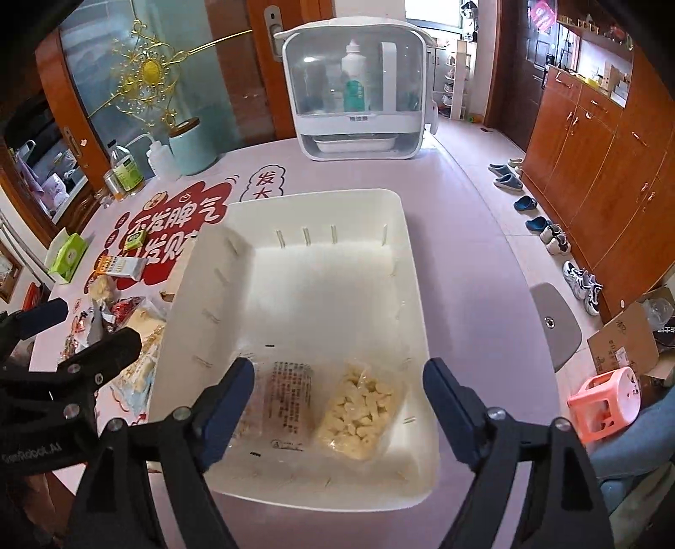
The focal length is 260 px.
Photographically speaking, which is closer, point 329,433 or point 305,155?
point 329,433

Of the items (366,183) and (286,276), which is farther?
(366,183)

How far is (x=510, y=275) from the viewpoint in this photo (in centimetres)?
29.9

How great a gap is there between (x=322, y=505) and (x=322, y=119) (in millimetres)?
508

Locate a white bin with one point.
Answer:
[402, 281]

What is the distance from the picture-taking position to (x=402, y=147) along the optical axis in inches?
17.29

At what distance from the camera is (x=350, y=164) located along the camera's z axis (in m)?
0.461

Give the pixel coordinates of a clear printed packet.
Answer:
(291, 401)

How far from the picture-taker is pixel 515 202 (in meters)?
1.378

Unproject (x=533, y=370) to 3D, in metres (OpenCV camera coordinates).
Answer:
(0.230, 0.094, 0.229)

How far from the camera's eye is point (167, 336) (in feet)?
0.675

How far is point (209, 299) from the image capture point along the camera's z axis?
280mm

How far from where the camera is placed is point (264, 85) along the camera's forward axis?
18.00 inches

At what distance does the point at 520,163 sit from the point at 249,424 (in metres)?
2.465

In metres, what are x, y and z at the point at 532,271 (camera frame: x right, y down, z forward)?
(1.052, -0.105, 1.105)

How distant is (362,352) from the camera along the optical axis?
26.6 centimetres

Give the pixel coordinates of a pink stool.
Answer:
(603,401)

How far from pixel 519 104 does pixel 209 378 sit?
10.225ft

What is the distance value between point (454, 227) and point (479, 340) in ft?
0.583

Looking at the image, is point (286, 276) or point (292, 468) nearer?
point (292, 468)

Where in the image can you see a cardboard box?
[629, 342]
